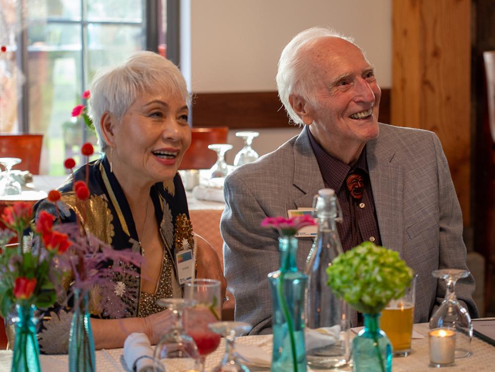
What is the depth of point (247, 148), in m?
5.43
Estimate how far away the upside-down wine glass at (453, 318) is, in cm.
276.4
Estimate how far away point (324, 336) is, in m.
2.65
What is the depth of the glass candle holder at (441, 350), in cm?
271.8
